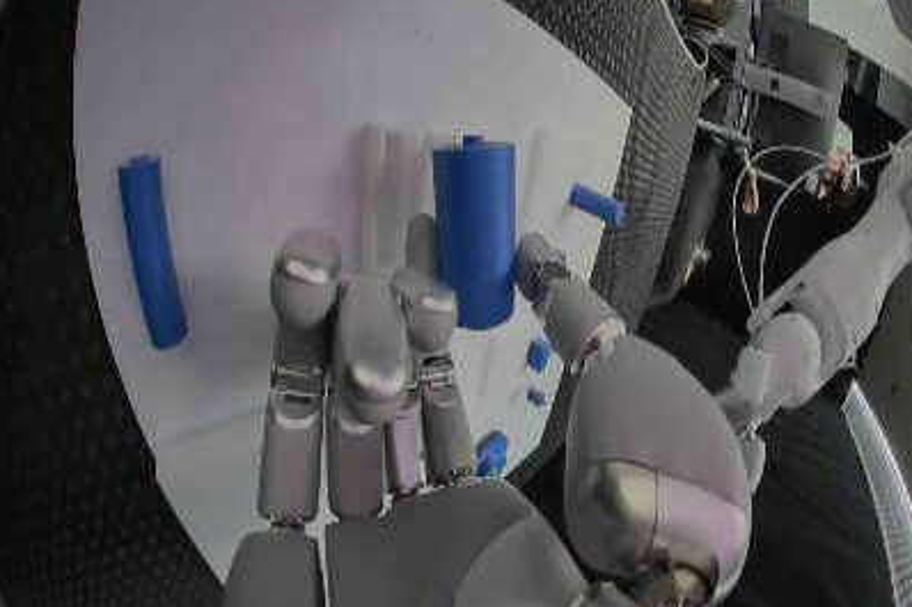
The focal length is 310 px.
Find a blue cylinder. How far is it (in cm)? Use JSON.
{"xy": [475, 179], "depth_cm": 10.3}
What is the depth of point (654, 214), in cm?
47.3
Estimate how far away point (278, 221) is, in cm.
10.3
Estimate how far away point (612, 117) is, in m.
0.26
